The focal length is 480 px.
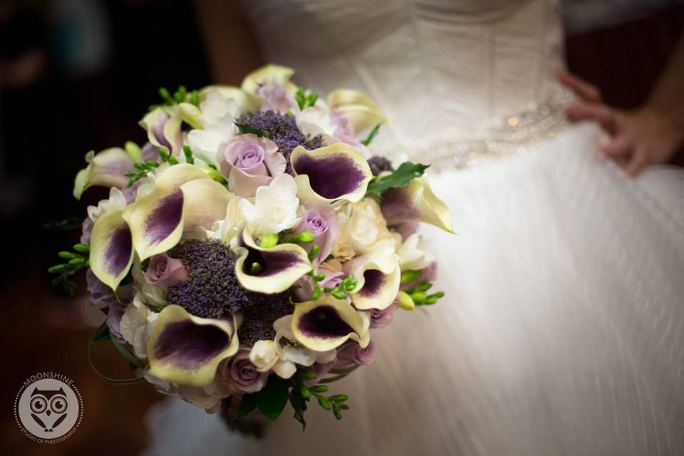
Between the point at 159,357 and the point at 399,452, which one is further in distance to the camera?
the point at 399,452

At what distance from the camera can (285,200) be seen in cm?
46

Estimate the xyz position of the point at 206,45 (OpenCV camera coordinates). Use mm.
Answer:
(-334, -452, 1186)

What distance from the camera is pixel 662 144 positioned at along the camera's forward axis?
3.43ft

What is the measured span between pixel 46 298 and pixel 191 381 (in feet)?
7.55

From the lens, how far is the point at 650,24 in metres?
1.43

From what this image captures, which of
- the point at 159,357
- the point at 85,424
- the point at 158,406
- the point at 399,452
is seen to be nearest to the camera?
the point at 159,357

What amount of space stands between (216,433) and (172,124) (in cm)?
57

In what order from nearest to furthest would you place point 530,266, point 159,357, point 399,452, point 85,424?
point 159,357 < point 399,452 < point 530,266 < point 85,424

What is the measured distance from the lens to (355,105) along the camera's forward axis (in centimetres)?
64

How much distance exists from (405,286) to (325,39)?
0.54 meters

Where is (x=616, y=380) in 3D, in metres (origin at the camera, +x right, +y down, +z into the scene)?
(0.42, 0.23, 0.73)

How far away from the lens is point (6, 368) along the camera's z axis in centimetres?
149

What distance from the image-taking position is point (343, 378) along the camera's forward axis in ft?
2.38

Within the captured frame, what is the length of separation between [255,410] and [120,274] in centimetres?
28

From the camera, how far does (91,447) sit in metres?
1.33

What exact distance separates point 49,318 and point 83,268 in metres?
1.96

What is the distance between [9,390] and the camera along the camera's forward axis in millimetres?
681

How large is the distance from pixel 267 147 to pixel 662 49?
142cm

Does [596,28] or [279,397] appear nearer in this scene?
[279,397]

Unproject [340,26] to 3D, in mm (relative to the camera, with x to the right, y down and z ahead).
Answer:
(-3, -363, 860)

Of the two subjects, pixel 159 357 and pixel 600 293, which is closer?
pixel 159 357

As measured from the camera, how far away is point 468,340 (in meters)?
0.77
